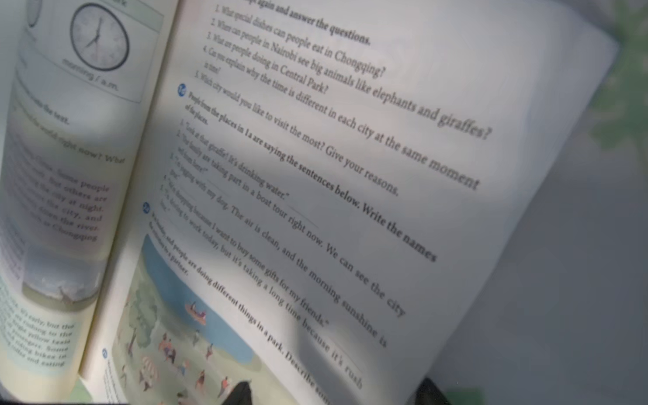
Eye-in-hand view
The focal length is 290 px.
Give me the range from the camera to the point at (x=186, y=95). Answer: ~14.5 cm
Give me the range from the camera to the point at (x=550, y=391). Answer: ~8.2 cm
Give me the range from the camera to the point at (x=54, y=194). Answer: ~14.5 cm
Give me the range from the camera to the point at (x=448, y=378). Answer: ~9.4 cm
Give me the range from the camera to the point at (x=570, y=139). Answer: ~8.2 cm
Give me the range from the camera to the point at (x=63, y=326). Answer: ~16.5 cm
